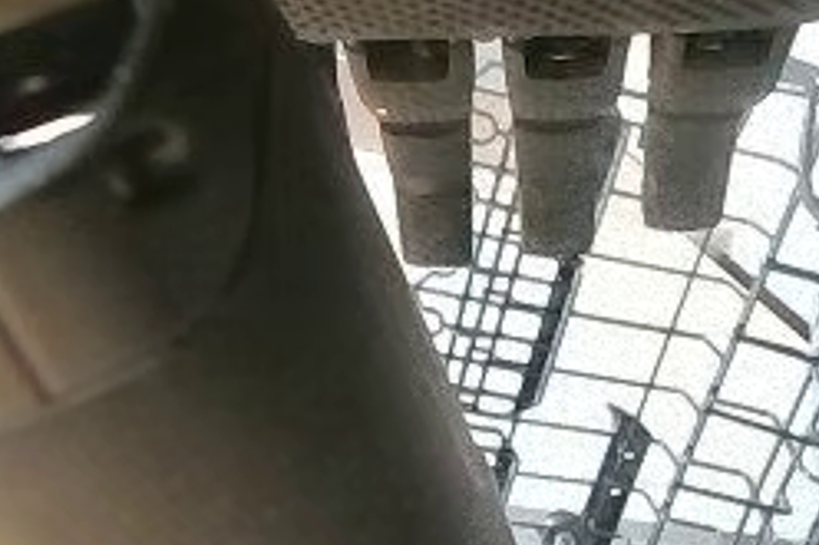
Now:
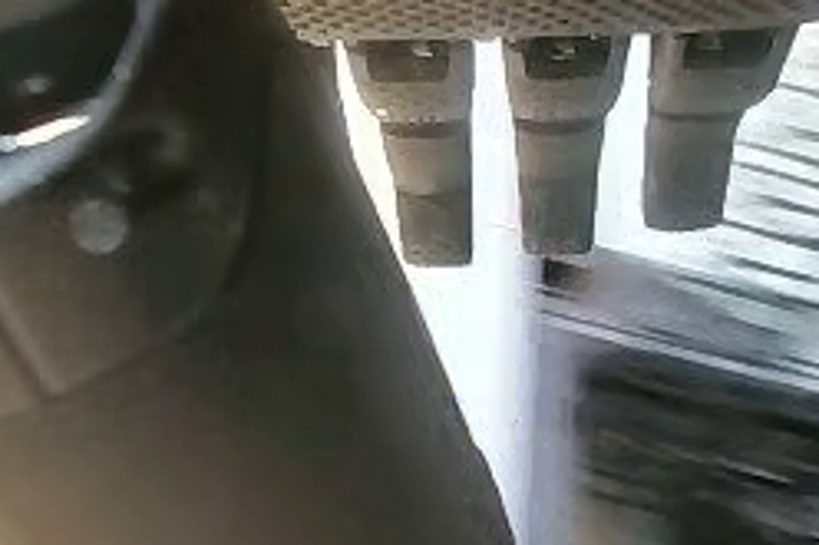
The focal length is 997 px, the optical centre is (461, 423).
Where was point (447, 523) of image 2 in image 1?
on the gripper
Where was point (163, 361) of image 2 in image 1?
on the gripper
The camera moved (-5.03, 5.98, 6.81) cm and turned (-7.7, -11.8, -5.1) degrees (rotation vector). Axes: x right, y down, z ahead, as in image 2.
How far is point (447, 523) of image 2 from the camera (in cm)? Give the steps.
In image 1: it moves with the camera, so can't triangulate
Estimated depth: about 6.8 cm
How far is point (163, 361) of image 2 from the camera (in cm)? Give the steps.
In image 1: it moves with the camera, so can't triangulate
Estimated depth: about 5.5 cm
